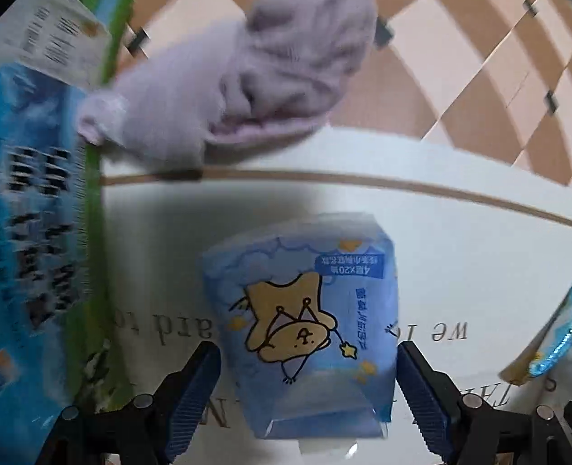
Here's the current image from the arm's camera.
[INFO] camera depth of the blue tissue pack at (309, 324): 9.3cm.
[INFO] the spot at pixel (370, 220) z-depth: 11.1cm.
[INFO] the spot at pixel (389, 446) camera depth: 13.5cm.
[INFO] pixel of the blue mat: No blue mat in this image.
